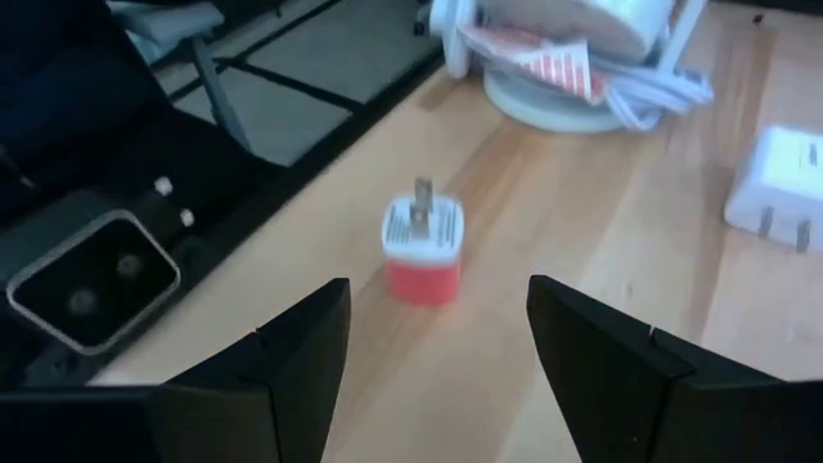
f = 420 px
Prompt: If a spotlight sweeping sideways lit the pink-and-white power adapter first and then the white plug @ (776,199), which way was it moving, left or right?
Response: right

Prompt: If something struck the white plug on its right as seen in the photo, would the white plug move toward the middle or the edge of the frame?
Response: the middle

